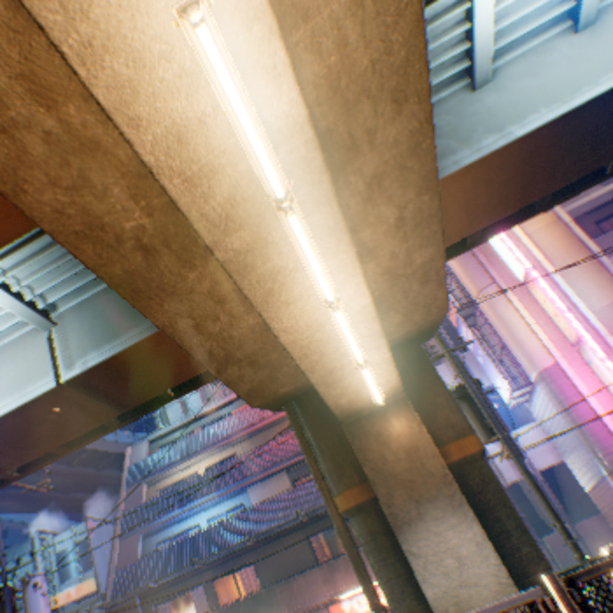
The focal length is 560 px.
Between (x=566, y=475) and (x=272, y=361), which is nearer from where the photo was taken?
(x=272, y=361)

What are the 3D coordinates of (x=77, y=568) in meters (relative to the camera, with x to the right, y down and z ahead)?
(-12.32, 14.11, 28.24)

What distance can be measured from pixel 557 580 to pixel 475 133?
7392mm

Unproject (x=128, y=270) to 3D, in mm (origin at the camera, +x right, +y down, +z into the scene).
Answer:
(-2246, -445, 6749)

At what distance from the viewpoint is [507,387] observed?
27.1m

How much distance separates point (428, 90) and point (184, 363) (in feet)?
21.8

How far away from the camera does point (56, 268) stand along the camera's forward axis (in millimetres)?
9533

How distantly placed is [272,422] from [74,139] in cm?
2764

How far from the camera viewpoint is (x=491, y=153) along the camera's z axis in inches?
374

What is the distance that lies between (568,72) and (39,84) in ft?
27.6

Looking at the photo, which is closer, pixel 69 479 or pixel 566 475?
pixel 566 475

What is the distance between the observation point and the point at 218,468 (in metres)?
29.0

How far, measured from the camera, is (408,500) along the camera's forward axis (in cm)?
1163

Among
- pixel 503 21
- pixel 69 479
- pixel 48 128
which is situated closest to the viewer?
pixel 48 128

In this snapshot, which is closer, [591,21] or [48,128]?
[48,128]

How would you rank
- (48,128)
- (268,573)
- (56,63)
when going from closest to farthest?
(56,63) < (48,128) < (268,573)

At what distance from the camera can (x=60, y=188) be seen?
17.6ft

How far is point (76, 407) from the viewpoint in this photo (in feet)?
34.2

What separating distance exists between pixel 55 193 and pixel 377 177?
398cm

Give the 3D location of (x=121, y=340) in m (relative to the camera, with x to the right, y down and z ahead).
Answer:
(-3.35, 0.62, 9.64)

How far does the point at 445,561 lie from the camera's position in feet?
36.2

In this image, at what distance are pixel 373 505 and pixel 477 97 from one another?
806 cm

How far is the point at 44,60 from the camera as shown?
434cm
